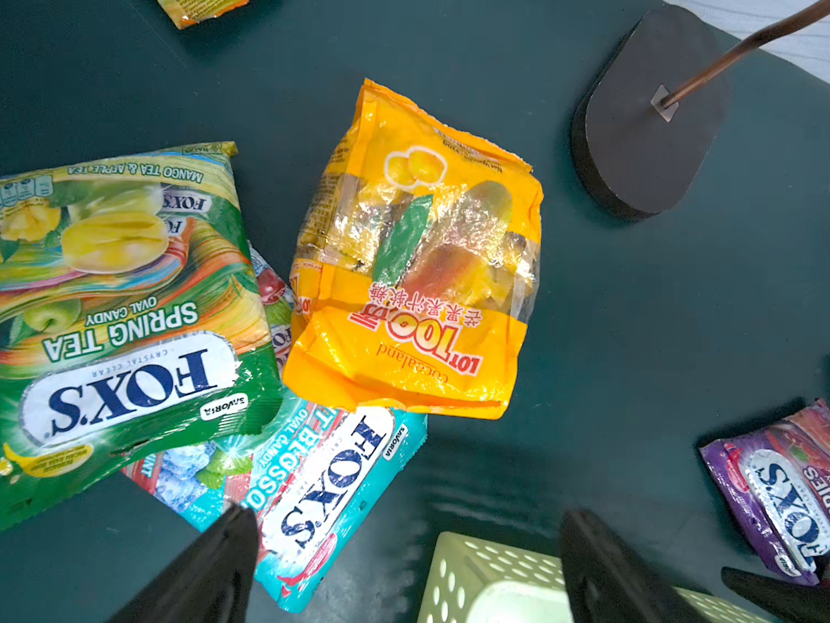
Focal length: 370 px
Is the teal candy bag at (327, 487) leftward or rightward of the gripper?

Left.

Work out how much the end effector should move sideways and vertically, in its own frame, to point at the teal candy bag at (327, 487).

1.9 inches left, then 3.5 inches down.

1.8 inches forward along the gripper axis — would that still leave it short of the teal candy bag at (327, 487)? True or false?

True.

